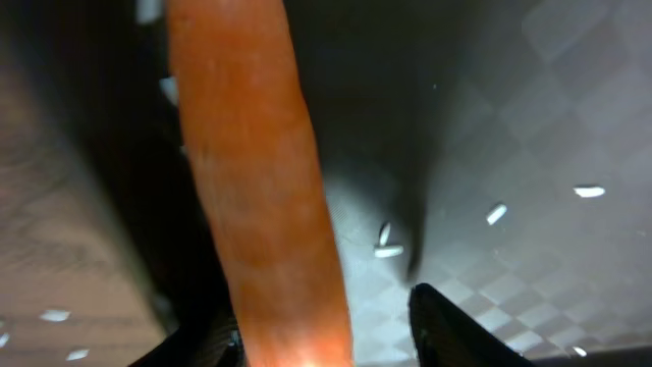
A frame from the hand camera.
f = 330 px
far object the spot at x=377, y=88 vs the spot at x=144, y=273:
The spot at x=144, y=273
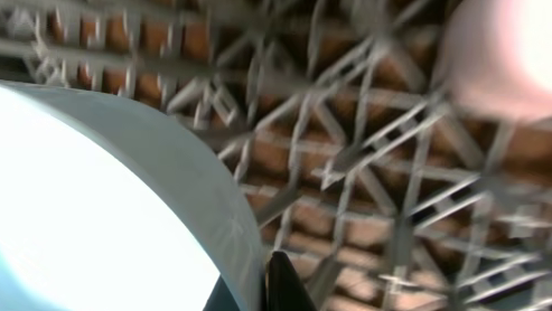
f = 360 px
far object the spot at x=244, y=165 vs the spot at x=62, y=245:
The spot at x=244, y=165
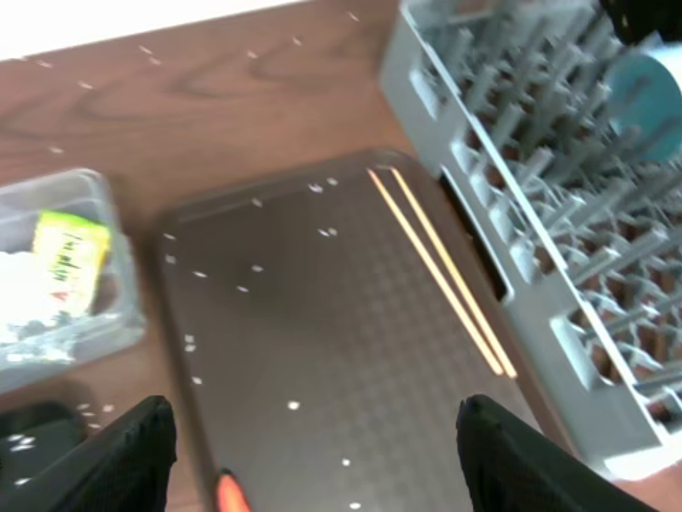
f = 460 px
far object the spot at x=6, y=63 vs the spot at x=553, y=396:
The spot at x=6, y=63
